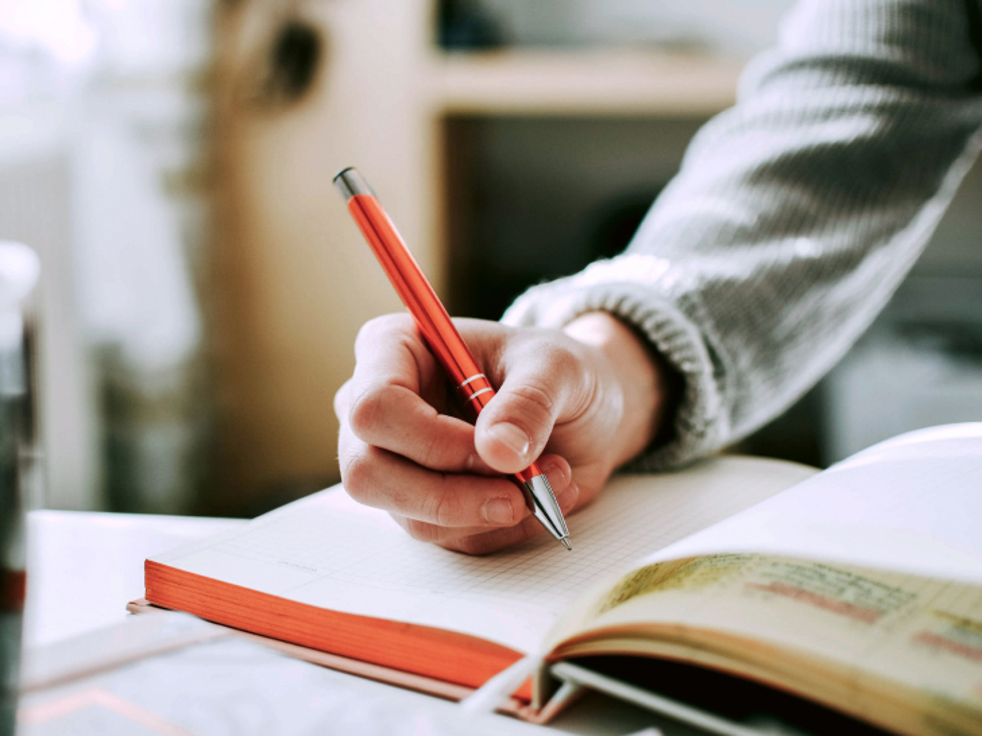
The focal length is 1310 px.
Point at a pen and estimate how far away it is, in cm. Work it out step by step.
Pixel: (440, 332)
Endpoints: (343, 170), (569, 547)
Size in the image = √((569 - 343)² + (547 - 170)²) = 440 px
Physical size ≈ 13.3 cm
Distance from the camera = focal length × physical size / size in the image = 1310 × 13.3 / 440 = 39.6 cm
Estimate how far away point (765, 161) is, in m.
0.552
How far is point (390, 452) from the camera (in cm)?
37.9
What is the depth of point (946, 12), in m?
0.590
